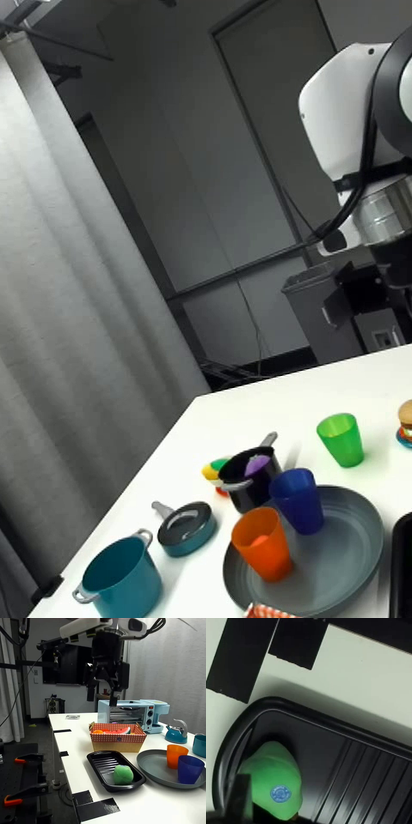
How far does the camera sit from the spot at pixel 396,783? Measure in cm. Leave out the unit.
44.7
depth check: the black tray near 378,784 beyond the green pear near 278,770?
yes
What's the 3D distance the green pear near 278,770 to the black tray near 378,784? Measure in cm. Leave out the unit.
13.1
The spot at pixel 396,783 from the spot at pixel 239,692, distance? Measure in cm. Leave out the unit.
20.4
